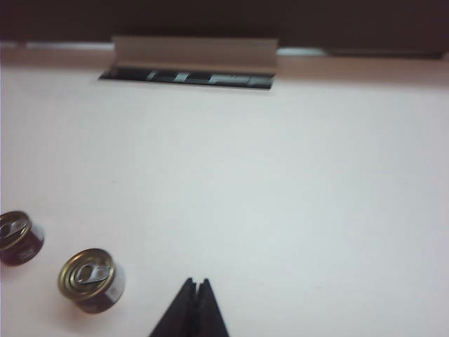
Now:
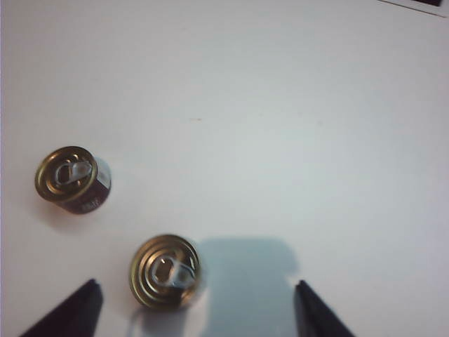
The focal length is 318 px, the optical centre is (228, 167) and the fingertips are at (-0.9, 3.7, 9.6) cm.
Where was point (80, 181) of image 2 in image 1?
[17, 233]
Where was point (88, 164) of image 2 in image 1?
[24, 220]
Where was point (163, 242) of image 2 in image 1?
[85, 255]
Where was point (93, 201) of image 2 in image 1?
[29, 250]
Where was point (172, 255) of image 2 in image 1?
[92, 262]
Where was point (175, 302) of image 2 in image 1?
[92, 292]
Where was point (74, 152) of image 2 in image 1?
[14, 216]
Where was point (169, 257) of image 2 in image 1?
[90, 264]
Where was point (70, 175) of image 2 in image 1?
[10, 230]
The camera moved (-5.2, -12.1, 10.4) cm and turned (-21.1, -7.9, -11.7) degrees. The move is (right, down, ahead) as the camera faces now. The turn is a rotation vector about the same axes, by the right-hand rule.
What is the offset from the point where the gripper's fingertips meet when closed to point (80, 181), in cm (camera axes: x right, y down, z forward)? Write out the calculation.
Same point in image 1: (17, 233)
Lens distortion: small
Corrected for the turn = (17, 233) rotated by (21.1, 7.9, 11.7) degrees = (76, 77)
Disparity in y = 77 - 181 = -104 px
Pixels from centre = 77 - 167 = -90 px
Depth = (focal length * move down - pixels from centre * move ahead) / disparity = (318 * (-12.1) - (-90) * 10.4) / (-104) = (-3847.8 - (-936)) / (-104) = -2911.8 / (-104) = 28.0 cm
Right of the camera = (x - centre x) * depth / focal length = (80 - 228) * 28.0 / 318 = -13.0 cm
Down from the camera = (y - centre y) * depth / focal length = (181 - 167) * 28.0 / 318 = 1.2 cm
From the fingertips = (right, down, depth) - fingertips = (-13.0, 1.2, 28.0) - (-0.9, 3.7, 9.6) = (-12.1, -2.5, 18.4) cm
Between the fingers? no
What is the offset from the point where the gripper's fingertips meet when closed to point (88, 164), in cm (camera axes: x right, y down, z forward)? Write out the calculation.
Same point in image 1: (24, 220)
Lens distortion: small
Corrected for the turn = (24, 220) rotated by (21.1, 7.9, 11.7) degrees = (82, 66)
Disparity in y = 66 - 164 = -98 px
Pixels from centre = 66 - 167 = -101 px
Depth = (focal length * move down - pixels from centre * move ahead) / disparity = (318 * (-12.1) - (-101) * 10.4) / (-98) = (-3847.8 - (-1050.4)) / (-98) = -2797.4 / (-98) = 28.5 cm
Right of the camera = (x - centre x) * depth / focal length = (88 - 228) * 28.5 / 318 = -12.5 cm
Down from the camera = (y - centre y) * depth / focal length = (164 - 167) * 28.5 / 318 = -0.3 cm
From the fingertips = (right, down, depth) - fingertips = (-12.5, -0.3, 28.5) - (-0.9, 3.7, 9.6) = (-11.6, -4.0, 18.9) cm
Between the fingers? no
